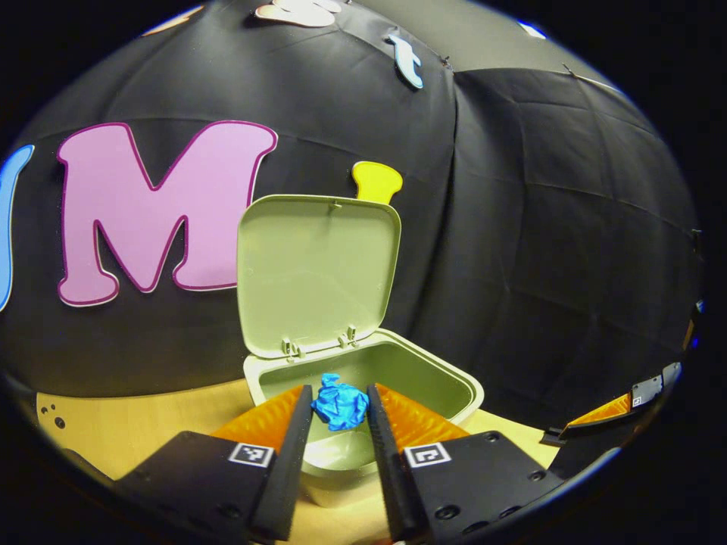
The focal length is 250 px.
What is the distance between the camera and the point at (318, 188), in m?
approx. 0.435 metres
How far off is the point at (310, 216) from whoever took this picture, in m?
approx. 0.236 metres
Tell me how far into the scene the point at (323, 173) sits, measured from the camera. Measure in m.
approx. 0.432 metres
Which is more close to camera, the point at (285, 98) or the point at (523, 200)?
the point at (285, 98)
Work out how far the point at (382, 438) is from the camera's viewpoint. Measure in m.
approx. 0.074 metres
